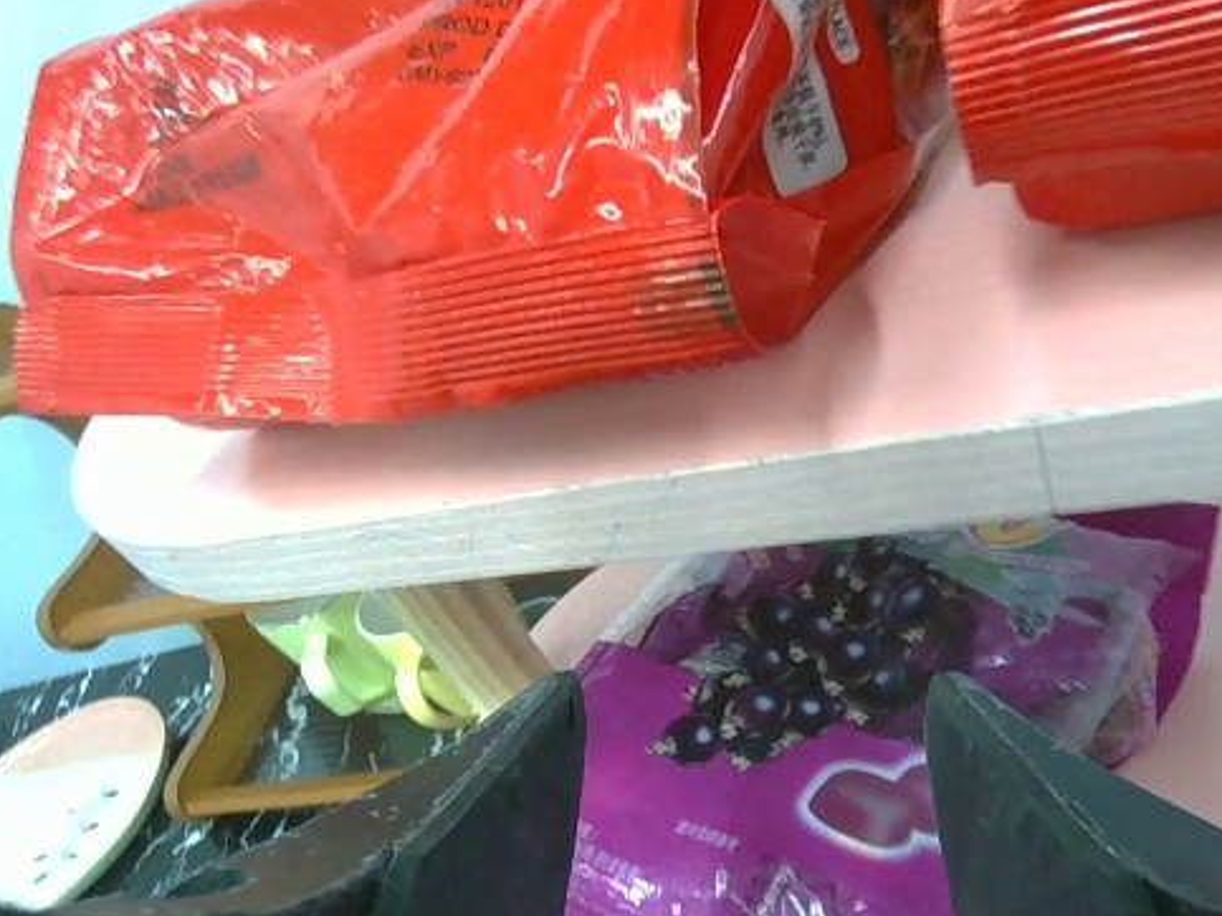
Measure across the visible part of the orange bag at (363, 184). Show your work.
True span ≈ 13.9 cm
Opposite edges: (18, 184), (907, 184)
Span in the image = 907 − 18 = 889 px
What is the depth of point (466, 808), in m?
0.093
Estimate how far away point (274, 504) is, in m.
0.163
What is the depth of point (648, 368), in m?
0.110
